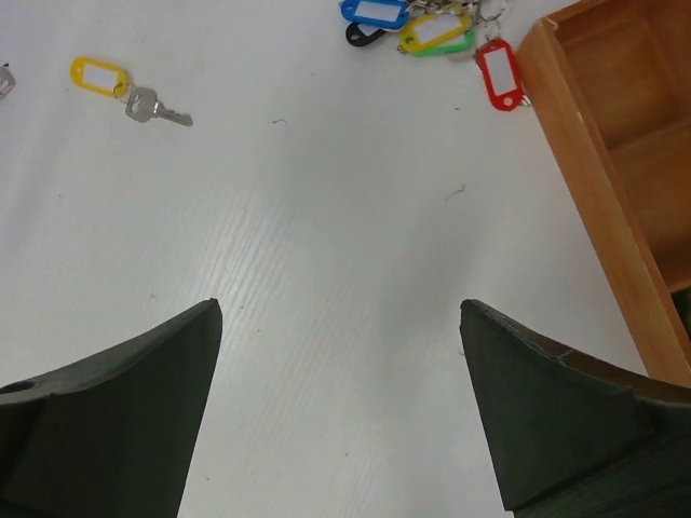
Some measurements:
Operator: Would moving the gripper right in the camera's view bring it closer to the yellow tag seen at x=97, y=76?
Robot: no
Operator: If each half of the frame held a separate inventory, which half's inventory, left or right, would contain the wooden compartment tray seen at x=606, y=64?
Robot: right
